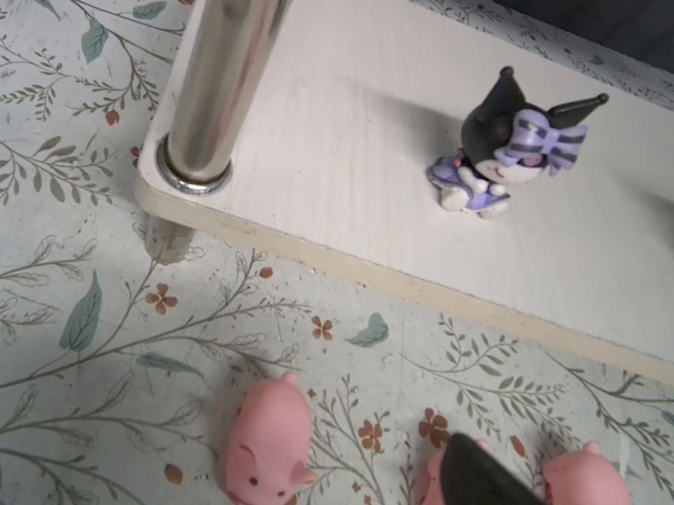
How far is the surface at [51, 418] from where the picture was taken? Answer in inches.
About 6.3 inches.
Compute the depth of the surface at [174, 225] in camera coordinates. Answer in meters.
It's 0.187 meters away.
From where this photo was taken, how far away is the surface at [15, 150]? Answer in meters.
0.194 meters, roughly.
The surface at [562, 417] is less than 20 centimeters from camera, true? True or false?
False.
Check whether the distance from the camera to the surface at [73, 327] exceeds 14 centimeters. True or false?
True.
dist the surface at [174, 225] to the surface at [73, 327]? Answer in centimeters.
About 6.1 centimeters, straight-line.
